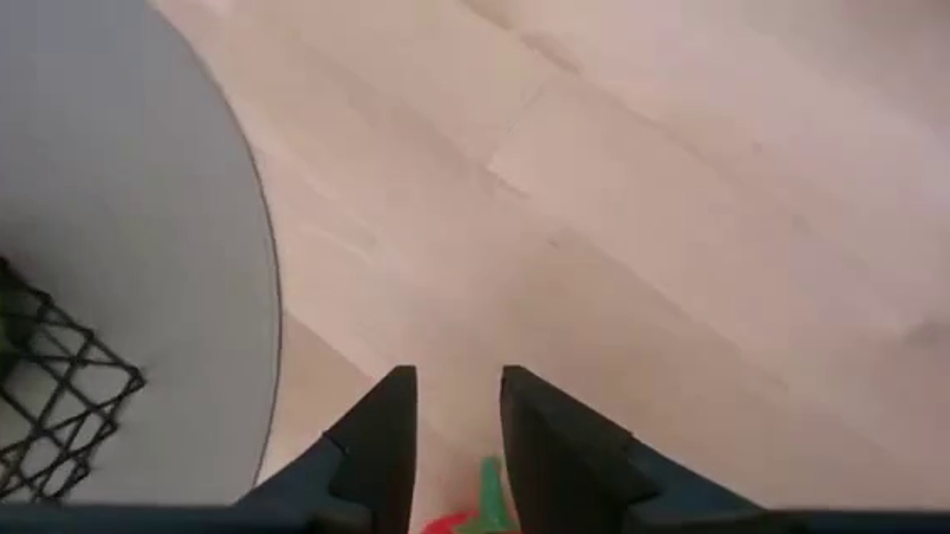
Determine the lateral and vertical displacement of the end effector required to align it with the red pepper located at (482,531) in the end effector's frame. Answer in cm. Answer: Move the gripper 1.6 cm to the right and 9.5 cm down.
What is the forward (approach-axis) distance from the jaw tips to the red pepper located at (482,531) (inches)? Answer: Looks like 2.4 in.
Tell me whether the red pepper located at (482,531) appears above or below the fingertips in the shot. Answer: In the shot, the red pepper located at (482,531) is below the fingertips.
